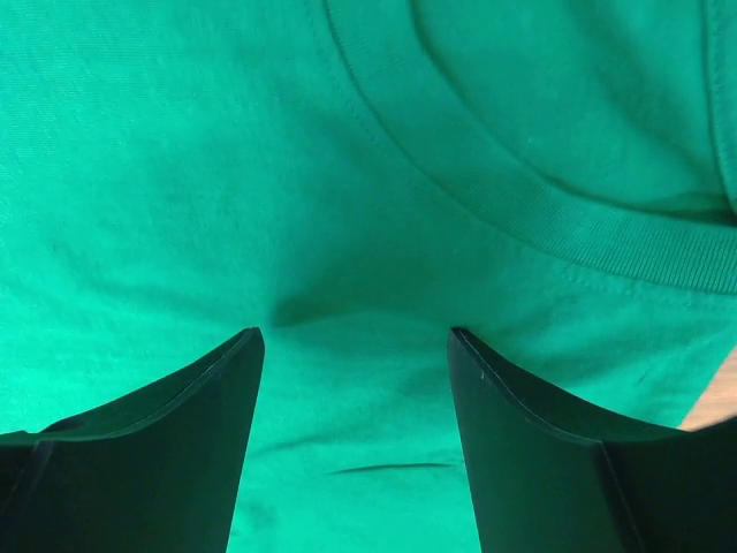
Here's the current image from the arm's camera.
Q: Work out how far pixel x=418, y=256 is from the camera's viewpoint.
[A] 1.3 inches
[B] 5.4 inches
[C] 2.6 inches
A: B
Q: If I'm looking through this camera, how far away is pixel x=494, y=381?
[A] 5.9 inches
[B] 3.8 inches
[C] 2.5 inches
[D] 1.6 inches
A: B
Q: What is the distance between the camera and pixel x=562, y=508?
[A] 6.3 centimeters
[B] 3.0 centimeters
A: A
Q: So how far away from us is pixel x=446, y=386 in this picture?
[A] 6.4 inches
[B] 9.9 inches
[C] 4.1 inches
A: A
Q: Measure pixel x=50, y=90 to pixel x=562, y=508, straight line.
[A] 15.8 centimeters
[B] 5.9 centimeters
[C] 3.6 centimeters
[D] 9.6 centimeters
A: A
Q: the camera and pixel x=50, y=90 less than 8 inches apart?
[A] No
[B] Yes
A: B
